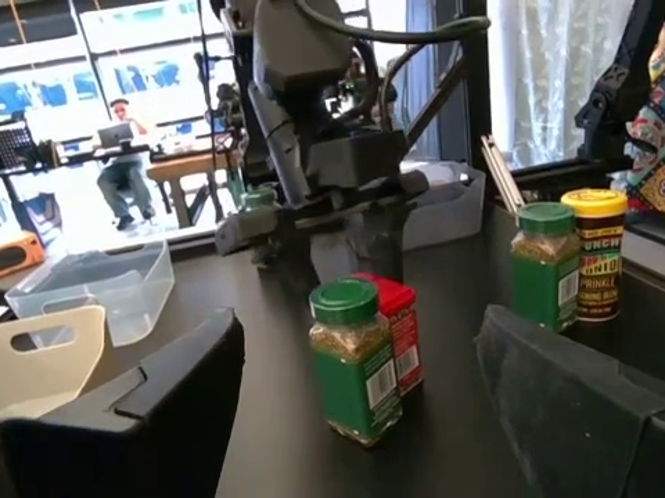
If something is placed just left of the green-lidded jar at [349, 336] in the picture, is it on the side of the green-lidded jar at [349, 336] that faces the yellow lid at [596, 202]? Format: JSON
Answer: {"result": "no"}
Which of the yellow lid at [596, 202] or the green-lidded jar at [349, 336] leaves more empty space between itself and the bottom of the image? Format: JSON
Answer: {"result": "the yellow lid"}
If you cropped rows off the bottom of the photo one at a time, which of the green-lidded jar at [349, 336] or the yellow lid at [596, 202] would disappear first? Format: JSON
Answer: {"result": "the green-lidded jar"}
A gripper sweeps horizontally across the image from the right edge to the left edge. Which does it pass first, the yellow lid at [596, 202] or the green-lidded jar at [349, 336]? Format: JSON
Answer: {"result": "the yellow lid"}
